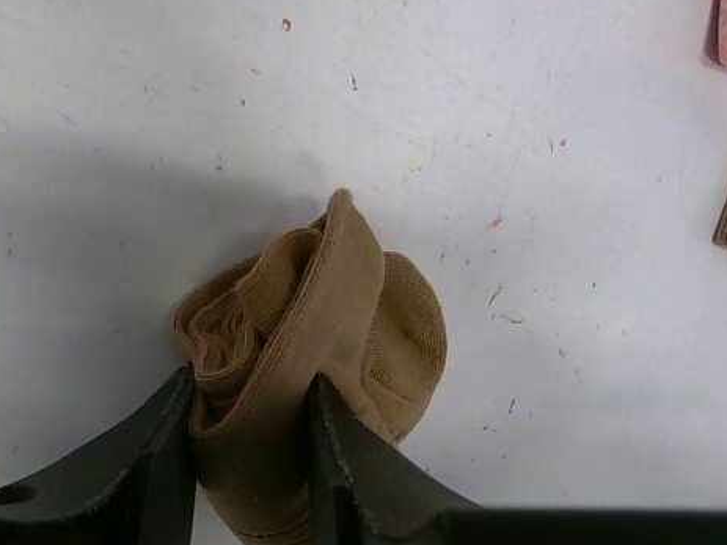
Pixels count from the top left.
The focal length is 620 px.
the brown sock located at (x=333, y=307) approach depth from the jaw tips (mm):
6
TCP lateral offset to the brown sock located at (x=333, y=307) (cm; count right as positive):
2
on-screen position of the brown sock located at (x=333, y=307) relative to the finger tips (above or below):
above
